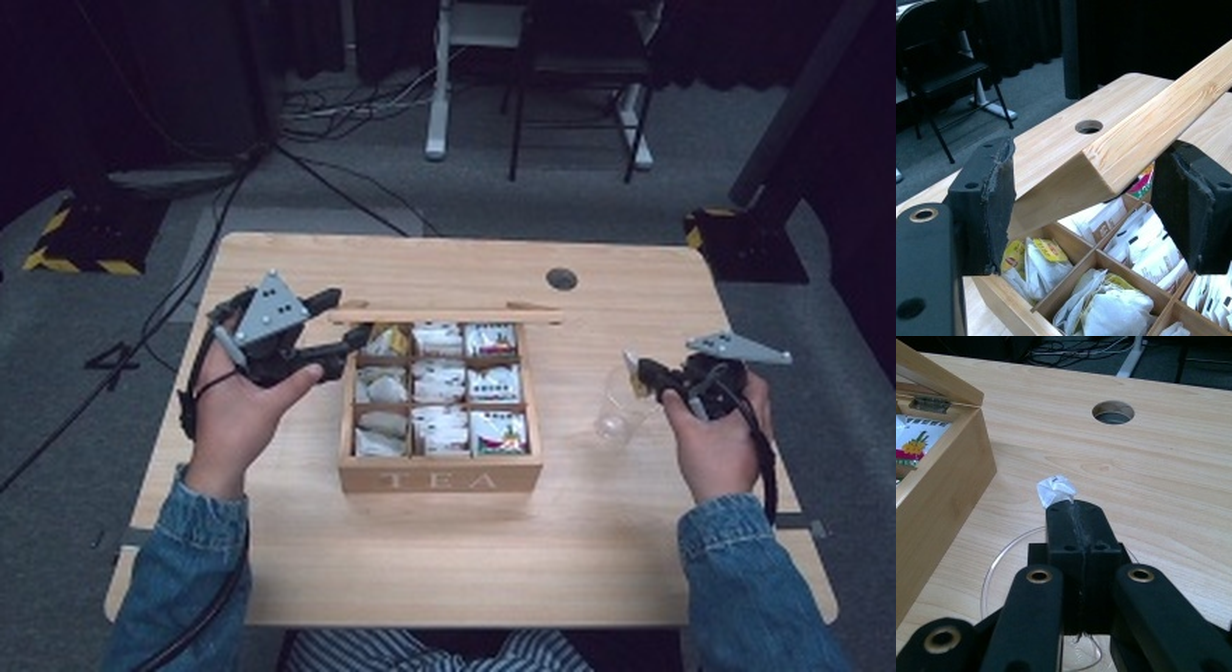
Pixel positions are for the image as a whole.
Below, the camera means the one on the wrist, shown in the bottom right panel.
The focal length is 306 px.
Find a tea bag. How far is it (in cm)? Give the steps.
Position in the image: (1056, 489)
Opposite edges: (1039, 495), (1073, 485)
Size in the image = sqrt((1073 - 1039)**2 + (495 - 485)**2) = 35 px
Physical size ~ 1.8 cm
Distance = focal length * physical size / size in the image = 306 * 1.8 / 35 = 15.7 cm
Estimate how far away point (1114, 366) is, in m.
1.761
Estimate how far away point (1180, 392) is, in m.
0.382
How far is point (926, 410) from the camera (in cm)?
26.0
